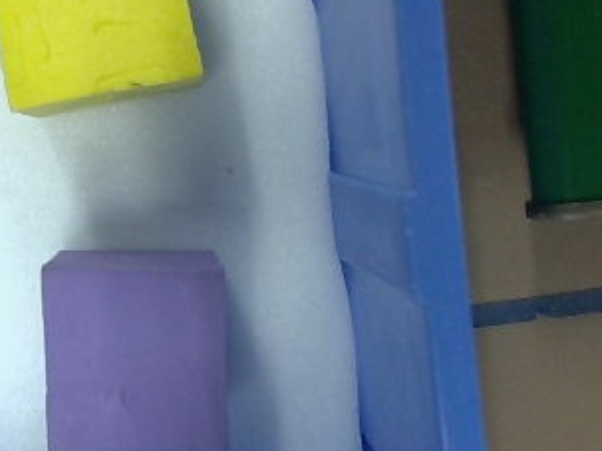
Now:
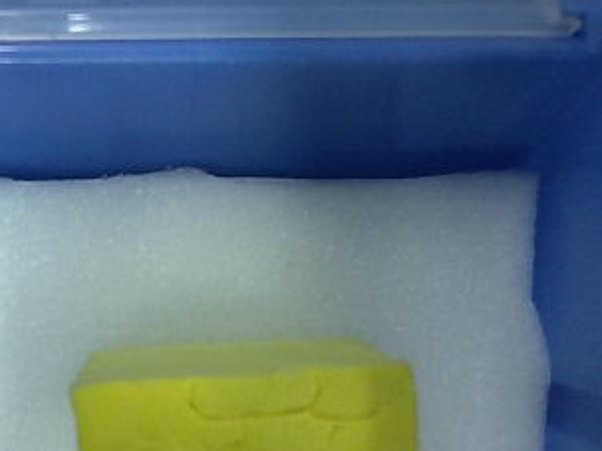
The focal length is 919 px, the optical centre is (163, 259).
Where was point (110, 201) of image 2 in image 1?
out of view
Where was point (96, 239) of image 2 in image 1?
out of view
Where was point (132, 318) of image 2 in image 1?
out of view
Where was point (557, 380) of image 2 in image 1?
out of view
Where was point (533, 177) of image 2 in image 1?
out of view
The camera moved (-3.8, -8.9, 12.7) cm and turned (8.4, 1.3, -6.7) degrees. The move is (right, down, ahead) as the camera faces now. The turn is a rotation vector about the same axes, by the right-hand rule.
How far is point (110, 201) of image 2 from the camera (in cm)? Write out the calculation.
Same point in image 1: out of view, so can't triangulate
Estimated depth ≈ 22.2 cm
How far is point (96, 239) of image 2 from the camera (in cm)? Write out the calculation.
Same point in image 1: out of view, so can't triangulate
Estimated depth ≈ 22.2 cm
